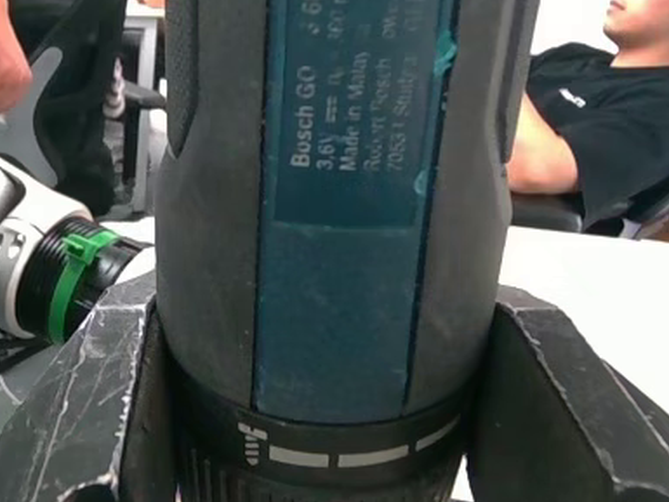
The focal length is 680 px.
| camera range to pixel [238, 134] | 6.0 cm |
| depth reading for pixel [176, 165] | 6.5 cm |
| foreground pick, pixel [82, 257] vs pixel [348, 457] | Pixel [348, 457] |
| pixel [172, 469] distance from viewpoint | 7.7 cm |
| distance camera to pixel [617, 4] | 117.8 cm |
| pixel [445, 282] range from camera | 6.8 cm |
